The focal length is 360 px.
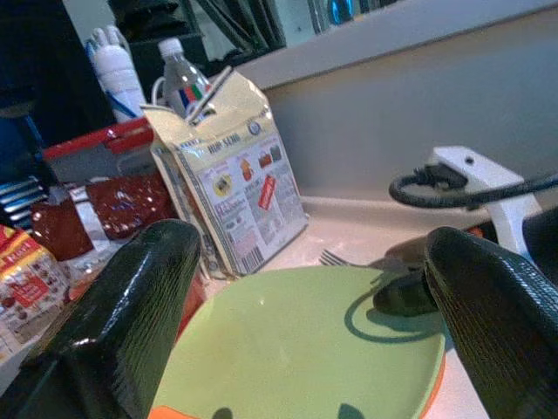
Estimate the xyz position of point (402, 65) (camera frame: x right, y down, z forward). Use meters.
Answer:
(0.115, -0.139, 0.337)

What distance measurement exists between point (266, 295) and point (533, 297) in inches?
12.55

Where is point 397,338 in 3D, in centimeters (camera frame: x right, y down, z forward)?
(8.5, 9.5, 26.1)

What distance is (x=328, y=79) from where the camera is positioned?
1.319 feet

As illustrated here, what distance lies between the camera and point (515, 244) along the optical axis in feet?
0.638

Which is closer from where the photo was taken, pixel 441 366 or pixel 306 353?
pixel 441 366

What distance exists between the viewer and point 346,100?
1.314 feet

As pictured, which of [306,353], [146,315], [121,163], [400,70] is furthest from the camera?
[121,163]

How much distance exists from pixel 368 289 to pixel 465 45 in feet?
0.731

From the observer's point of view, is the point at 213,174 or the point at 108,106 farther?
the point at 108,106

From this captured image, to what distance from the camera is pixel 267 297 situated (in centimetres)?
36.4

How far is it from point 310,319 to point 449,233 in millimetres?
245

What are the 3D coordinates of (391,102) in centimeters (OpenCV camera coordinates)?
(11.3, -11.1, 36.6)

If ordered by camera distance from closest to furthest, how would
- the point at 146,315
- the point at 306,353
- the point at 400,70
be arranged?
1. the point at 146,315
2. the point at 306,353
3. the point at 400,70

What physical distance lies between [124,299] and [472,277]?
70 mm

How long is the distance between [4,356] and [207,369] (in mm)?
217

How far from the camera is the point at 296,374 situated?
0.268 meters

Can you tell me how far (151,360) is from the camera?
70mm

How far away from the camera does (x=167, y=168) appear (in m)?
0.413

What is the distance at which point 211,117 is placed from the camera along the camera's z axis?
441mm

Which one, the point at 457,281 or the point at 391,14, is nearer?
the point at 457,281

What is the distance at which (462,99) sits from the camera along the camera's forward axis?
0.317 meters

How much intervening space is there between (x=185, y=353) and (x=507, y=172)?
29.1cm
